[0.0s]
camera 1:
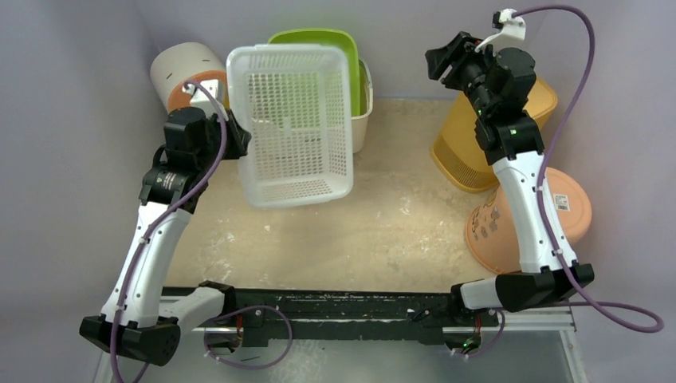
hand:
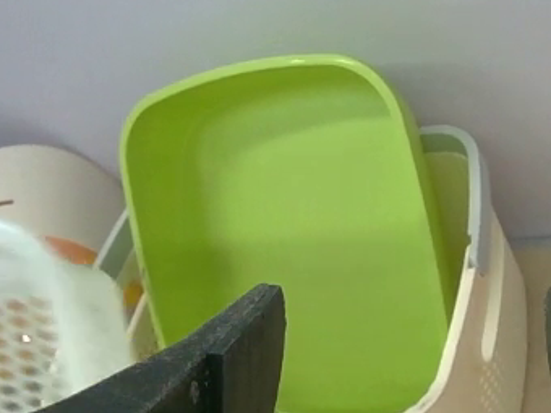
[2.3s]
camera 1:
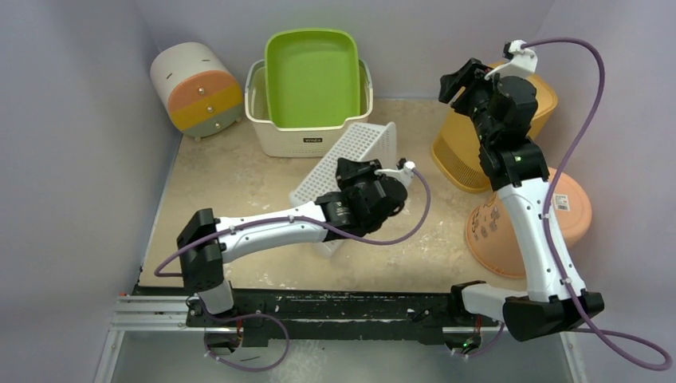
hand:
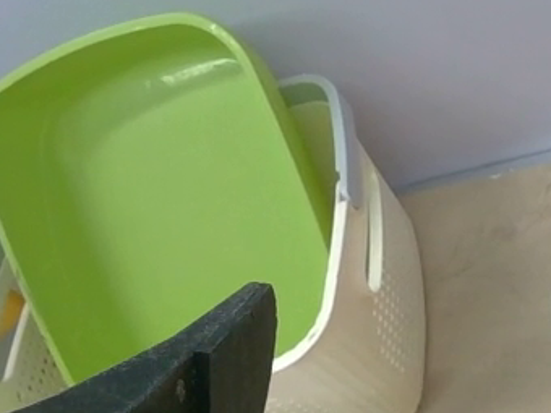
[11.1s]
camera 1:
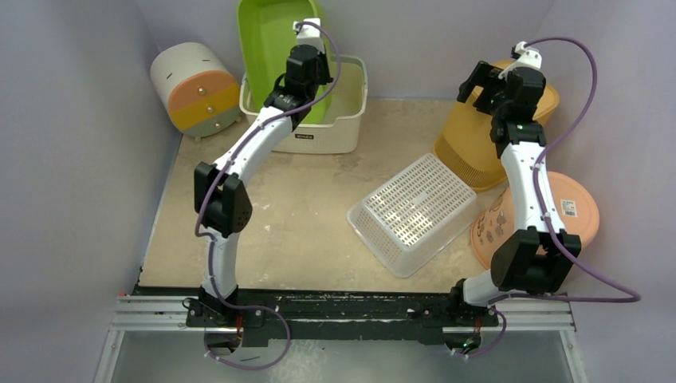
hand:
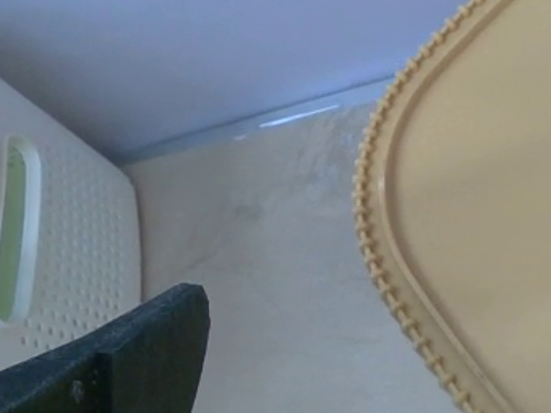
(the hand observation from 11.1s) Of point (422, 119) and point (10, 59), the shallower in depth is point (422, 119).
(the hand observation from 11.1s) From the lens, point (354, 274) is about 498 mm away.
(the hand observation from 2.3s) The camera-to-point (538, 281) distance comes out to 583 mm.
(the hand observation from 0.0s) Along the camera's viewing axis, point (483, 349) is 483 mm out.
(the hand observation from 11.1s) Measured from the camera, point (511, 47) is 181 mm away.
